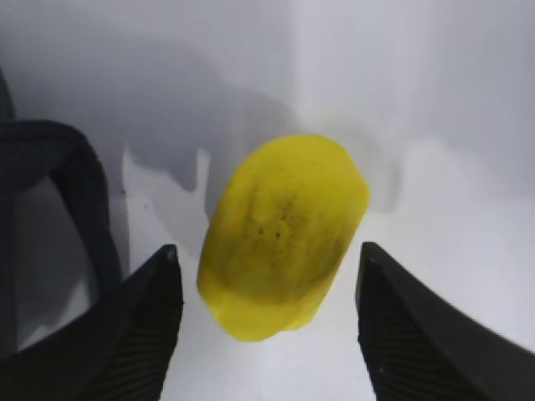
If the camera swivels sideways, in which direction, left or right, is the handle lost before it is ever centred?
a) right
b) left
a
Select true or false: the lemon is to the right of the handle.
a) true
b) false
a
